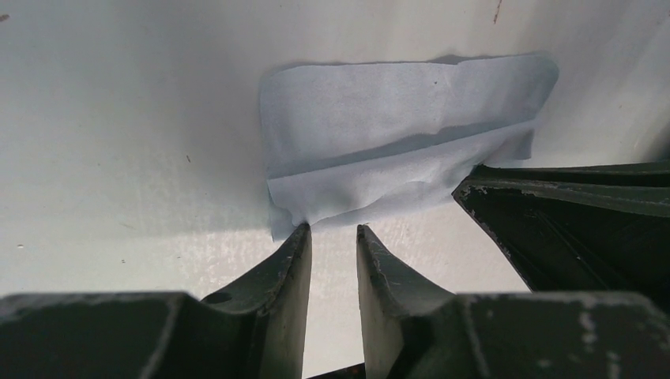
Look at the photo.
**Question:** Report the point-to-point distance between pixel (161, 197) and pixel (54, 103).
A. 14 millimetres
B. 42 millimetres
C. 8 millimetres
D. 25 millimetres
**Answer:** B. 42 millimetres

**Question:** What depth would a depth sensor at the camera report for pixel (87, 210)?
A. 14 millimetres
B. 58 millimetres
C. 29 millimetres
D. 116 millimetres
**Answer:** D. 116 millimetres

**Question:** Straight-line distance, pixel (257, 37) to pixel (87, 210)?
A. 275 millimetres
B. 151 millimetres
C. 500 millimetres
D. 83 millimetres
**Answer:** D. 83 millimetres

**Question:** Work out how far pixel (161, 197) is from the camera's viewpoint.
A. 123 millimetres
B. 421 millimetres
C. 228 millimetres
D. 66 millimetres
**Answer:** A. 123 millimetres

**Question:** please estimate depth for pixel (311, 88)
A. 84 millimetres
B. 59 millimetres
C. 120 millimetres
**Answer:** C. 120 millimetres

